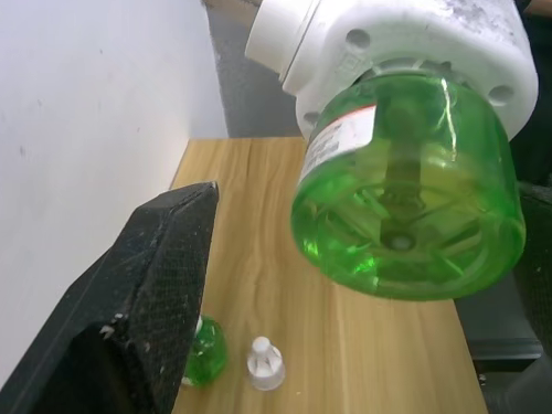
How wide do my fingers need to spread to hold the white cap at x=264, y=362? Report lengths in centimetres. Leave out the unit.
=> 2.6
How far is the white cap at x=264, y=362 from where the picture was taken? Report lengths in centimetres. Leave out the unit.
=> 31.9
